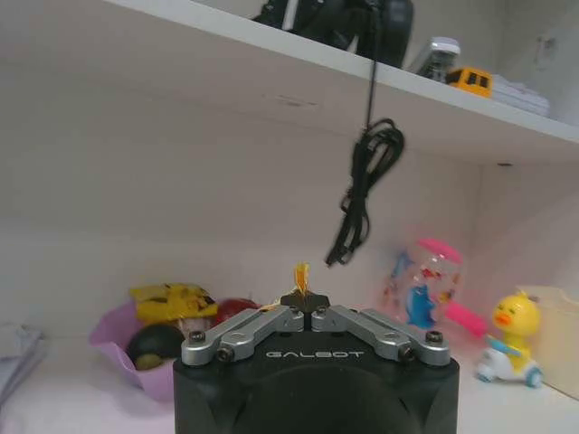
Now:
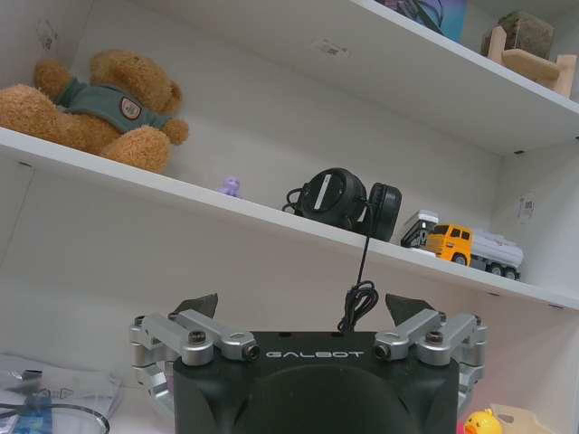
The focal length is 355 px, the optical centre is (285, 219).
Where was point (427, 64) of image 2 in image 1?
out of view
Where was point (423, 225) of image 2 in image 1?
[436, 61]
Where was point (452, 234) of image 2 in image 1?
[468, 81]
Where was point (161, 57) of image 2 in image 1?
out of view
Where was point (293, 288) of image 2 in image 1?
[264, 181]
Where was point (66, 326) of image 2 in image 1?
out of view
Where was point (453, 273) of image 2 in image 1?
[490, 116]
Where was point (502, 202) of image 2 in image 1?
[511, 51]
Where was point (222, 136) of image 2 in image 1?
out of view
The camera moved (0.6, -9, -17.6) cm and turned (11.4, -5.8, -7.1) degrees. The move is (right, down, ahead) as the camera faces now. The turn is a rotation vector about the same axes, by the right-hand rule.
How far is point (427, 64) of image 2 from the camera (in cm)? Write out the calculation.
Match in image 1: out of view, so can't triangulate
Estimated depth ≈ 60.3 cm
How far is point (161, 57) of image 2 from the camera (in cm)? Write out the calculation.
Match in image 1: out of view, so can't triangulate
Estimated depth ≈ 65.1 cm
